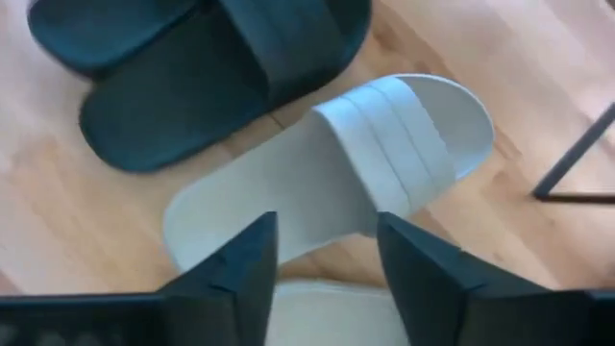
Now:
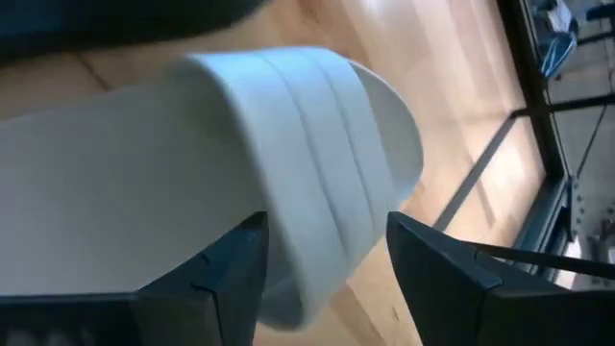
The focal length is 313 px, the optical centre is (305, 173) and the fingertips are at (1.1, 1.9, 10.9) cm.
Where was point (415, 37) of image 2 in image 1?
[493, 27]
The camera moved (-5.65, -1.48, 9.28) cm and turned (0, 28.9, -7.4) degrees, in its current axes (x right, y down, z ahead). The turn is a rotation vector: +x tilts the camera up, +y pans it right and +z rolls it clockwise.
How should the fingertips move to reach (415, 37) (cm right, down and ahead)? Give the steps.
Same point in image 1: (493, 27)
Lens distortion: small
With the camera's turn undone = (493, 27) rotated by (0, -28.9, 7.4) degrees = (331, 61)
Disparity in x = 331 - 415 = -84 px
Pixels from centre = 331 - 305 = 26 px
Depth = (focal length * move right - pixels from centre * move ahead) / disparity = (313 * (-5.65) - 26 * 9.28) / (-84) = (-1768.45 - 241.28) / (-84) = -2009.73 / (-84) = 23.9 cm
Right of the camera = (x - centre x) * depth / focal length = (415 - 305) * 23.9 / 313 = 8.4 cm
Down from the camera = (y - centre y) * depth / focal length = (37 - 173) * 23.9 / 313 = -10.4 cm
From the fingertips = (right, down, depth) - fingertips = (8.4, -10.4, 23.9) - (1.1, 1.9, 10.9) = (7.3, -12.3, 13.0) cm
Would the fingertips close on that exact spot? no
